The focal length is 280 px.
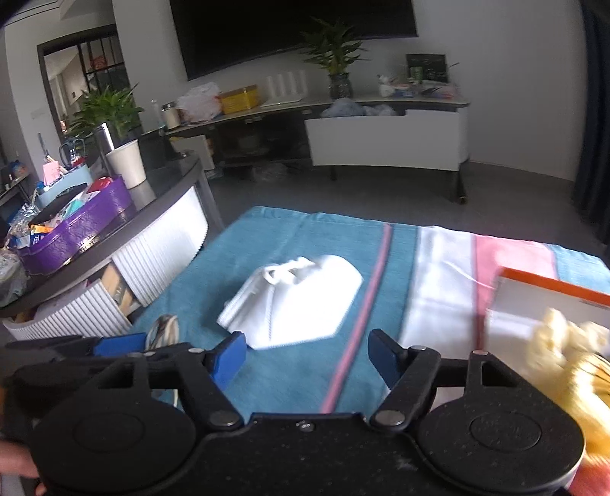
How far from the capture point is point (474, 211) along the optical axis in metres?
1.012

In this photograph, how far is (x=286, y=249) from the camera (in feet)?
1.163

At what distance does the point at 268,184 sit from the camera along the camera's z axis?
1.509 meters

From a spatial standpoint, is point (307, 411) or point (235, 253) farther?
point (235, 253)

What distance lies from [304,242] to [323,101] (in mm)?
1011

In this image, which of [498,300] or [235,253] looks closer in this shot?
[498,300]

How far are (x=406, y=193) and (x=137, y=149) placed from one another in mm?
1070

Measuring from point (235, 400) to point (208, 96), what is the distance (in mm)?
1583

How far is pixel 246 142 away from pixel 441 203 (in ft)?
3.304

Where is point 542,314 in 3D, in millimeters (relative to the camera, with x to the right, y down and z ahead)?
(203, 39, 181)

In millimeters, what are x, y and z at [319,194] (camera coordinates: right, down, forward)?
(61, -352, 1327)

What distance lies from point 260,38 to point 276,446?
64.64 inches

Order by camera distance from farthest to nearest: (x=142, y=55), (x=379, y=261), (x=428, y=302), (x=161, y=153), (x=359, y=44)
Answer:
(x=142, y=55)
(x=359, y=44)
(x=161, y=153)
(x=379, y=261)
(x=428, y=302)

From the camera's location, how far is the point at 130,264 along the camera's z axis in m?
0.498

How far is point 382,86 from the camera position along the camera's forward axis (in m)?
0.958

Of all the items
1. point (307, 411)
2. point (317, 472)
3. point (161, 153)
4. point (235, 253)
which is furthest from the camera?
point (161, 153)

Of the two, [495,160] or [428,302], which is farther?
[495,160]

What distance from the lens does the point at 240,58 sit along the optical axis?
4.033 ft

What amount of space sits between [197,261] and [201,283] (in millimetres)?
55

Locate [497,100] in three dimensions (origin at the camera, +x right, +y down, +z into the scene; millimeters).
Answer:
(910, -804, 955)

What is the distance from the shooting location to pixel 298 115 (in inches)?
45.27

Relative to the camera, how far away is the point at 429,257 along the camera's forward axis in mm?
291

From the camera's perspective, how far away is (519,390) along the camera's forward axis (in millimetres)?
57
